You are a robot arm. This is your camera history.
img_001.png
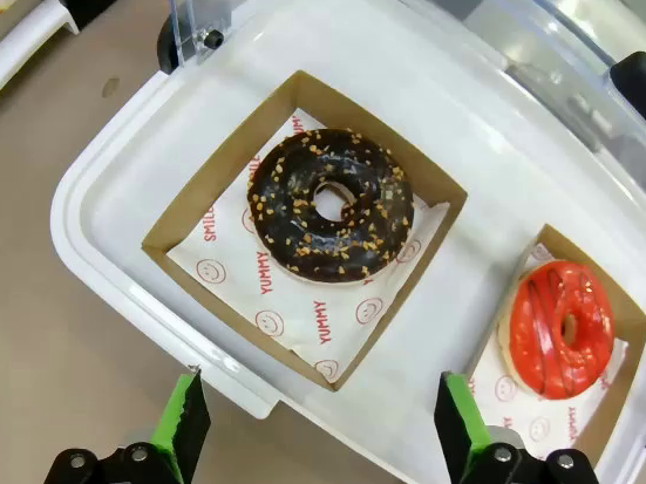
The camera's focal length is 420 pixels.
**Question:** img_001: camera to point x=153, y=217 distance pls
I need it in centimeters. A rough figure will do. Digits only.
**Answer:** 23

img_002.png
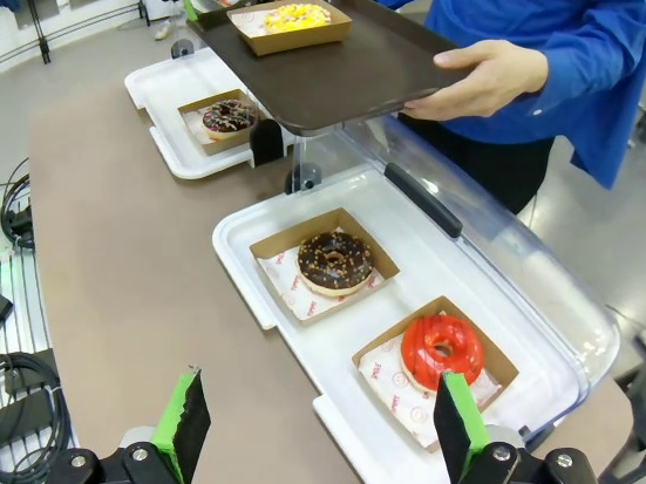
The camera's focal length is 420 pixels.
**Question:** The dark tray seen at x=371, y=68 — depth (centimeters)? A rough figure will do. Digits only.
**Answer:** 47

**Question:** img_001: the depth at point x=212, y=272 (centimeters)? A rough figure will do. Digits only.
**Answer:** 24

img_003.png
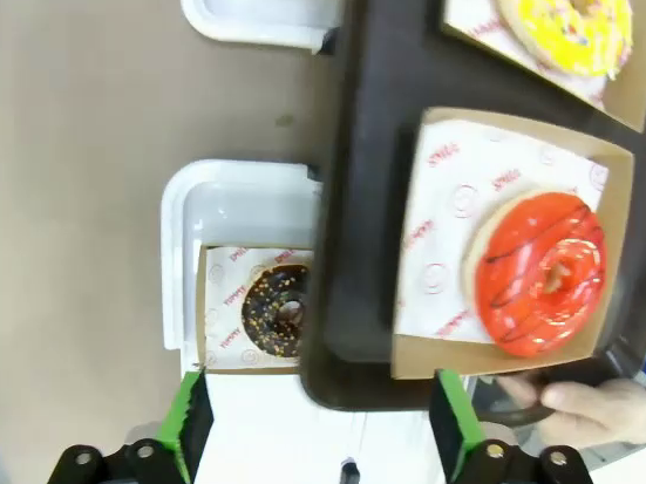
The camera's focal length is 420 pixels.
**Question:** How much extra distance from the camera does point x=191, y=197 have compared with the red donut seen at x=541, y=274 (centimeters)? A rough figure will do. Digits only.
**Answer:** 17

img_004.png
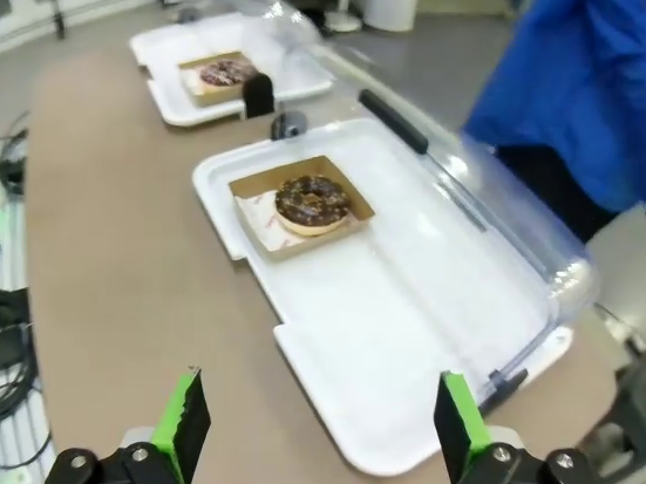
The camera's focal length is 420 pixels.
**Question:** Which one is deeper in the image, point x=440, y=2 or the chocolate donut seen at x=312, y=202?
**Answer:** point x=440, y=2

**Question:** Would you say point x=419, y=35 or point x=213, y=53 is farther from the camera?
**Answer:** point x=419, y=35

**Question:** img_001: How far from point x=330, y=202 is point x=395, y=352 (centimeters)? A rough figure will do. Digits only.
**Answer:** 10

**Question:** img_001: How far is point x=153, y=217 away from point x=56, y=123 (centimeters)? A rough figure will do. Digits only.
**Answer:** 11

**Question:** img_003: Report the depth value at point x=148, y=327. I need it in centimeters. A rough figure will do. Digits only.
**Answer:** 40

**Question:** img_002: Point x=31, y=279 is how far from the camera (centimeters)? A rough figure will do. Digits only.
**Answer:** 70

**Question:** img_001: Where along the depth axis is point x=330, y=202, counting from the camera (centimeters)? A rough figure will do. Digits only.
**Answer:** 25

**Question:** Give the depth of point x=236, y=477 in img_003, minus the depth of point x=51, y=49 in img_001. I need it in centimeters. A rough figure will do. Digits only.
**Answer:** 20

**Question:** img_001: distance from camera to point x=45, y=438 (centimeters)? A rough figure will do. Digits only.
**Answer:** 21

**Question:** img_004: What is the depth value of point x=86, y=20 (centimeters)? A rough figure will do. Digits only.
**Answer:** 325

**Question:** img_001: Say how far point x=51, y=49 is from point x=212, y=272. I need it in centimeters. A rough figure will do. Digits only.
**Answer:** 23

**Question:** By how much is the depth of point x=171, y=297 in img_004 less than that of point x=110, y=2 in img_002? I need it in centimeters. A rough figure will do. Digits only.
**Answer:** 277

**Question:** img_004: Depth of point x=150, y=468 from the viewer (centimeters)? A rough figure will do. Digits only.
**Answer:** 8

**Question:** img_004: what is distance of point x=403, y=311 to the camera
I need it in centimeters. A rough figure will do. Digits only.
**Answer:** 46

